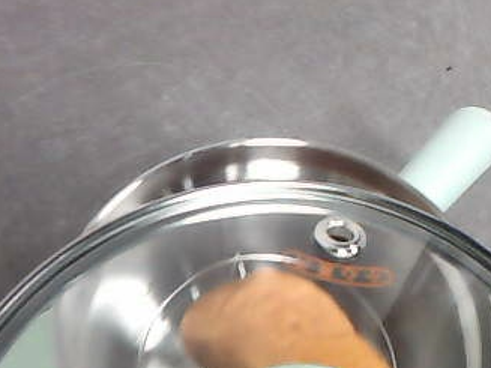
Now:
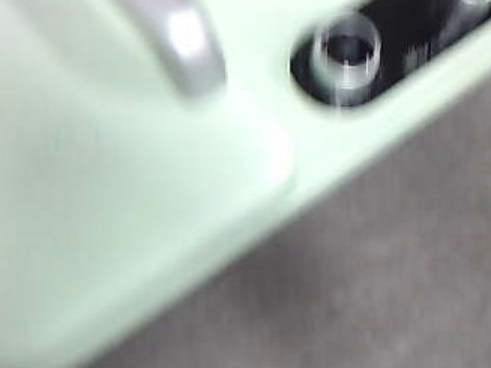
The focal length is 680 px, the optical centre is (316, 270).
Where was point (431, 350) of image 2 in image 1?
out of view
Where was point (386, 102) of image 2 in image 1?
out of view
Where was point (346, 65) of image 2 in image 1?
out of view
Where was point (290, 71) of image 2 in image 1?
out of view
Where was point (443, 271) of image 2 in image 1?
out of view
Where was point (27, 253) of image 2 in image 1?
out of view
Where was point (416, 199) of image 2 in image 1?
out of view
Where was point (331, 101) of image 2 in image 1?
out of view
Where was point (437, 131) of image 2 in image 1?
out of view
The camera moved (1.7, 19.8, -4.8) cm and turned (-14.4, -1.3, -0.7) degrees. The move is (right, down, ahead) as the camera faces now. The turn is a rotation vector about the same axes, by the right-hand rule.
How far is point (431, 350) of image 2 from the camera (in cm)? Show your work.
In image 1: out of view, so can't triangulate
Estimated depth ≈ 37.0 cm
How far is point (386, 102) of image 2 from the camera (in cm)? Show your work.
In image 1: out of view, so can't triangulate
Estimated depth ≈ 33.9 cm
